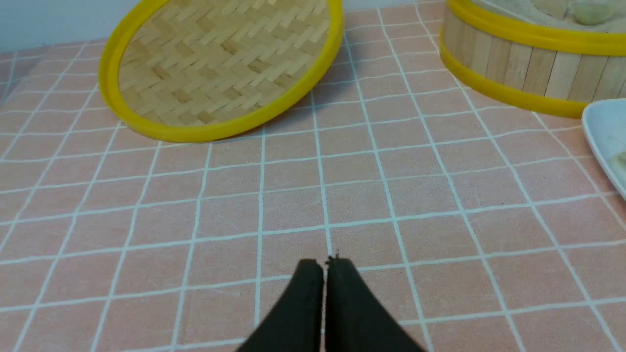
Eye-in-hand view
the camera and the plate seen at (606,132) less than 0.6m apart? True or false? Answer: true
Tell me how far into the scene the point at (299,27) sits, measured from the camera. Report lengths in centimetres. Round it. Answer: 41cm or so.
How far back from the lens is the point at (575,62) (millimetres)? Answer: I'd estimate 355mm.
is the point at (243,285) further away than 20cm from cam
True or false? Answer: true
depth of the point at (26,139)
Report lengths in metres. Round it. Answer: I'd estimate 0.40m.
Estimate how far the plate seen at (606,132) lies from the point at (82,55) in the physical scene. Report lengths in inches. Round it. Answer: About 21in apart.
